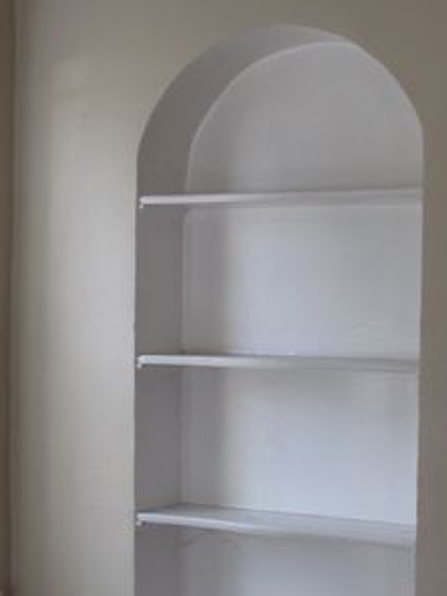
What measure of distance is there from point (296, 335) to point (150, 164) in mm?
607

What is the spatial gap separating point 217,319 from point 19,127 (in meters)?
0.77

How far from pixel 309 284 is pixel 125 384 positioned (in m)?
0.56

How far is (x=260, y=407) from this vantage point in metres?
3.63

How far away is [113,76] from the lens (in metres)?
3.59

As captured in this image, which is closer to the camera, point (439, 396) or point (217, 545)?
point (439, 396)

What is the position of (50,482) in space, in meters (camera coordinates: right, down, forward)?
(-0.49, 0.52, 3.67)

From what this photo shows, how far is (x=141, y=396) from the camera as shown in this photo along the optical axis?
357cm

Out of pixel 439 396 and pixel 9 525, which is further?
pixel 9 525

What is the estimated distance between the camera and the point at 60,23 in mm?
3681

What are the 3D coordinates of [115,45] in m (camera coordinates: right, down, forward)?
(-0.29, -0.67, 3.59)

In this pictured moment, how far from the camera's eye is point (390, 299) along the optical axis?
341 centimetres

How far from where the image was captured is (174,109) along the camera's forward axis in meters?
3.59

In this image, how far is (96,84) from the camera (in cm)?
362

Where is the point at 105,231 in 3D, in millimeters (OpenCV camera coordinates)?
(-318, -177, 3596)

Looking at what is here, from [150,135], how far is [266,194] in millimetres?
391

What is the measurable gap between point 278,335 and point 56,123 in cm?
84

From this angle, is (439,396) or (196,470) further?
(196,470)

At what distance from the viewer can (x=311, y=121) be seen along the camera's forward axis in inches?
140

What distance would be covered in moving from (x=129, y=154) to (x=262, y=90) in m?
0.41

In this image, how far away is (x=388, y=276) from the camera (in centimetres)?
341
